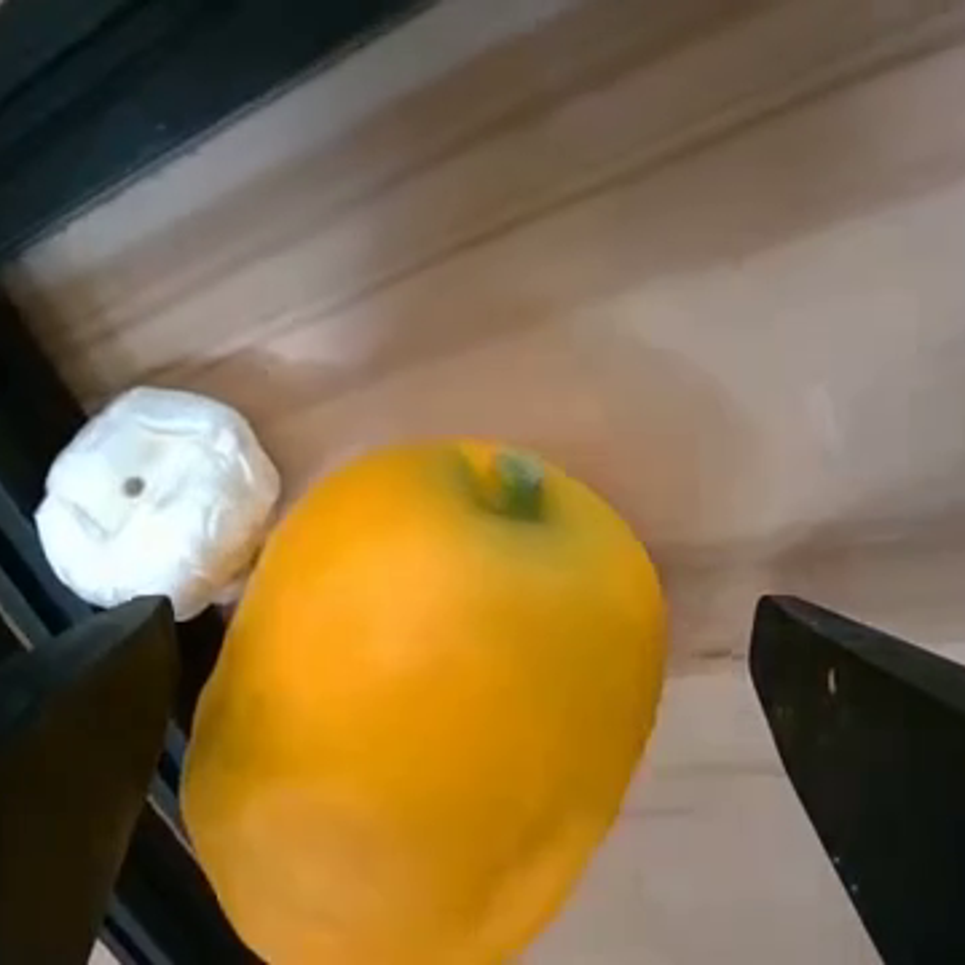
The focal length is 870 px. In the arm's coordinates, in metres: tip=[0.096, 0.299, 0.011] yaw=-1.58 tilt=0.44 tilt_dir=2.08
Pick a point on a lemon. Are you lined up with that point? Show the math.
Lemon: pixel (430, 703)
Where the gripper would land: (474, 641)
Gap right in the image ≈ 0.002 m
Gap up in the image ≈ 0.012 m (measured parallel to the ground, though from here the point appears below the landing spot)
Image right, in the arm's axes = (cos(yaw), sin(yaw)) = (cos(-1.58), sin(-1.58)) = (-0.009, -1.000)
Image up, in the arm's axes = (-sin(yaw), cos(yaw)) = (1.000, -0.009)
Move = gap right × image right + gap up × image up = 0.002 × (-0.009, -1.000) + 0.012 × (1.000, -0.009) = (0.012, -0.002) m
Target = tip + move = (0.096, 0.299) + (0.012, -0.002) = (0.108, 0.297) m
Length of the move = √(0.012² + (-0.002)²) = 0.012 m
Lined up (within 0.02 m)? 0.012 < 0.02, so yes
